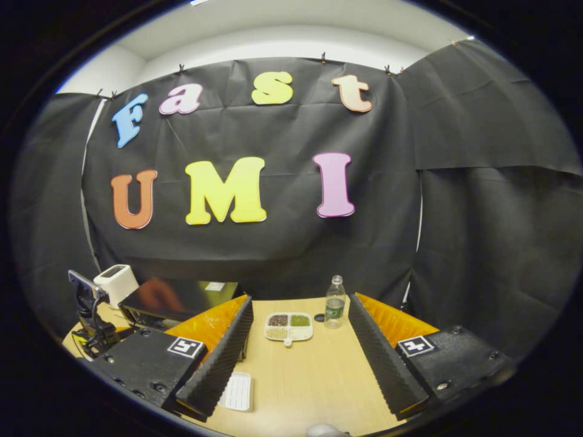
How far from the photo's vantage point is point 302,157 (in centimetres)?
75.5

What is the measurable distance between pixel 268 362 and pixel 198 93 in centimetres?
125.0

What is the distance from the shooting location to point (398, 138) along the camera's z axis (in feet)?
2.46

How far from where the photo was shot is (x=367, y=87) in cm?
72.2

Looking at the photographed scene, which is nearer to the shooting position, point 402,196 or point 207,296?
point 207,296

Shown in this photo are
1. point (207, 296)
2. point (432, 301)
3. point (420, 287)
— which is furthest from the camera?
point (420, 287)

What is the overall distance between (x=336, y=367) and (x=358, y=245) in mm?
569

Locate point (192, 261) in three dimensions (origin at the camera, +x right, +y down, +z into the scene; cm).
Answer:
(-43.3, 21.1, 75.0)

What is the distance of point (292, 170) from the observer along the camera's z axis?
2.485 ft

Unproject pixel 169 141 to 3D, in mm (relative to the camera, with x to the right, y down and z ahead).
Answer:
(-559, -401, 698)

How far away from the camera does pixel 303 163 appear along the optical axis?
75.8 centimetres

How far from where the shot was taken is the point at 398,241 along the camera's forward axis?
0.80m

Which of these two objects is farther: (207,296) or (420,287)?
(420,287)

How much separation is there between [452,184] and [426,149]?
0.23m

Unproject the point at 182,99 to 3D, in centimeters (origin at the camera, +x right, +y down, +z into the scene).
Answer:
(-54.8, -67.4, 67.7)

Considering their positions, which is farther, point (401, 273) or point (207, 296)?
point (401, 273)

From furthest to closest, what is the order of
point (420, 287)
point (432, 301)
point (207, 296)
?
point (420, 287) > point (432, 301) > point (207, 296)

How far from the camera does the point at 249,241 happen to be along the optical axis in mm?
771

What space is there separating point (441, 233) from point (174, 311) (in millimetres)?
990

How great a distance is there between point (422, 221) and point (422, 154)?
36.0 cm

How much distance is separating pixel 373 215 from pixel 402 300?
57.2 centimetres

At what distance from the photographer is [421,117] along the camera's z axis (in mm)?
660

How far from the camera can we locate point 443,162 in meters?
0.59
